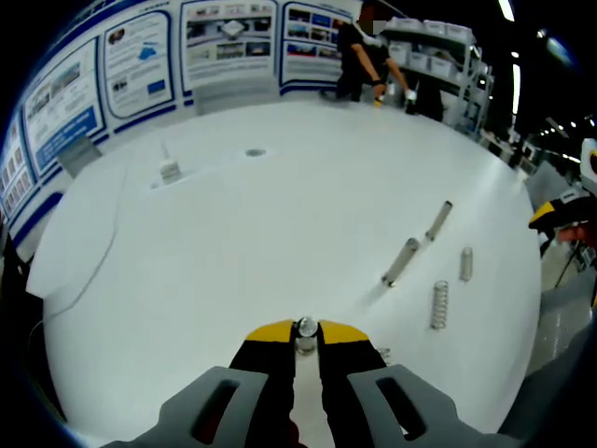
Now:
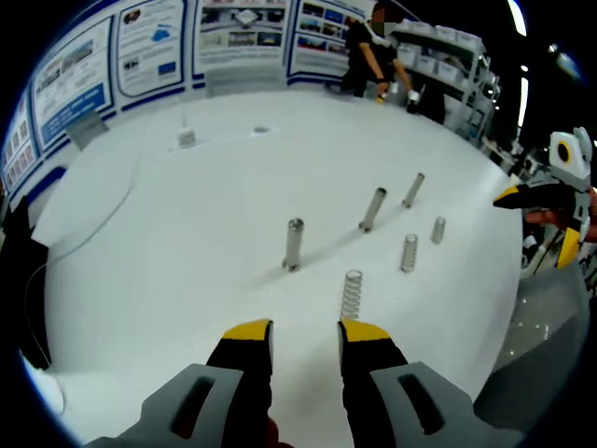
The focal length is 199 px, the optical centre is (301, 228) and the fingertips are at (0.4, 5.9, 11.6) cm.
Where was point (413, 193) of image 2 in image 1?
[438, 224]
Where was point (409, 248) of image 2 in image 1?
[440, 298]
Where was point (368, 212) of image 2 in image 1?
[393, 266]
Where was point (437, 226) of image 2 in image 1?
[465, 259]
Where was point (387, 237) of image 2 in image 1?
[413, 287]
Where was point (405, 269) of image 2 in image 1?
[436, 326]
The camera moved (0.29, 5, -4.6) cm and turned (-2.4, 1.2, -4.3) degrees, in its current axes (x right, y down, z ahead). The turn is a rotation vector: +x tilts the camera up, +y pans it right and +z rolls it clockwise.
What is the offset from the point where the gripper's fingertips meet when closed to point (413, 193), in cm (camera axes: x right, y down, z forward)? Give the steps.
In image 1: (438, 224)
Lens distortion: too large to triangulate
Depth by eye ≈ 25.5 cm
Right of the camera ≈ 16.4 cm
Down from the camera ≈ -5.1 cm
Offset = (right, down, depth) - fingertips = (16.4, -5.1, 25.5) - (0.4, 5.9, 11.6) = (16.0, -11.0, 13.9) cm
If I closed now, would that point be between the fingertips? no
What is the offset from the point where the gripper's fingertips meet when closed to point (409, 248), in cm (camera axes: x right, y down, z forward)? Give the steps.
In image 1: (440, 298)
Lens distortion: too large to triangulate
Depth by eye ≈ 20.9 cm
Right of the camera ≈ 12.8 cm
Down from the camera ≈ 2.4 cm
Offset = (right, down, depth) - fingertips = (12.8, 2.4, 20.9) - (0.4, 5.9, 11.6) = (12.4, -3.5, 9.3) cm
If I closed now, would that point be between the fingertips? no
